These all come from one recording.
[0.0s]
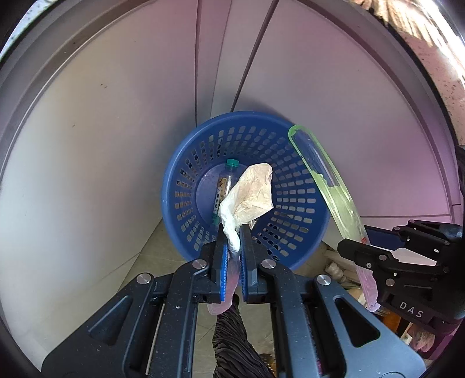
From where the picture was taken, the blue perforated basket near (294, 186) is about 31.6 centimeters away.
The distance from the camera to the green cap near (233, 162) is 40.6 centimeters.
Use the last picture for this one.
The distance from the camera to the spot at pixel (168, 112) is 20.2 centimeters.
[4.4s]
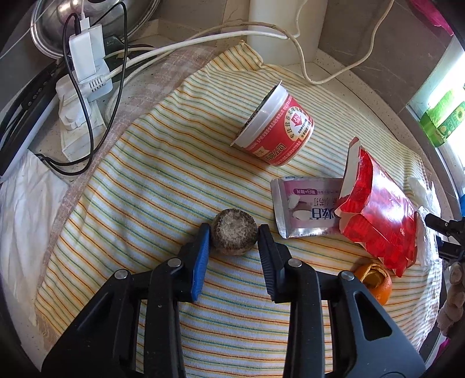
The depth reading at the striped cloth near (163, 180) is 13.0 centimeters.
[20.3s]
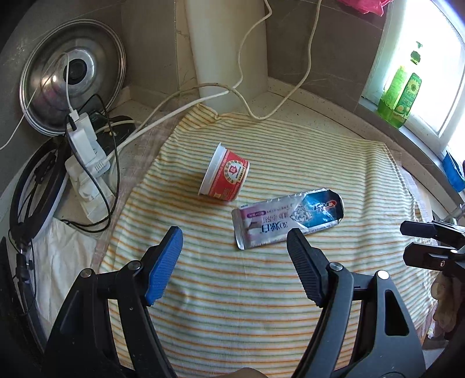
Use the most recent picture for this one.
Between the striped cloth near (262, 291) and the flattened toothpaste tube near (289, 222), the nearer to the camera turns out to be the striped cloth.
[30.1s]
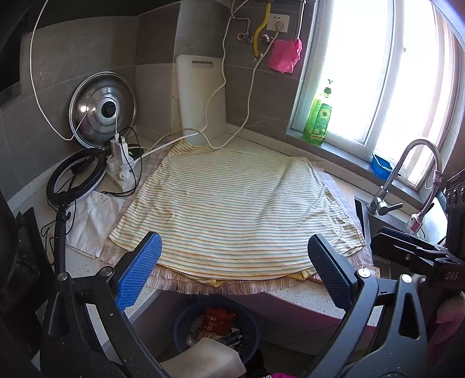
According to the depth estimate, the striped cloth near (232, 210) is 41.3 centimeters from the camera.
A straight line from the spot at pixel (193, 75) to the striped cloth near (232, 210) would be 47.4 centimeters long.
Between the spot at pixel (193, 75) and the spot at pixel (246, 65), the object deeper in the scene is the spot at pixel (246, 65).
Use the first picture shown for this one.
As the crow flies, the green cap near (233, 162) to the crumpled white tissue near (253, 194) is 29.6 centimeters.
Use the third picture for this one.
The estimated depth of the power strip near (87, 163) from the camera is 19.0 centimeters.
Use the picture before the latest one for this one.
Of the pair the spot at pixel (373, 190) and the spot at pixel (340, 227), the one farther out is the spot at pixel (373, 190).
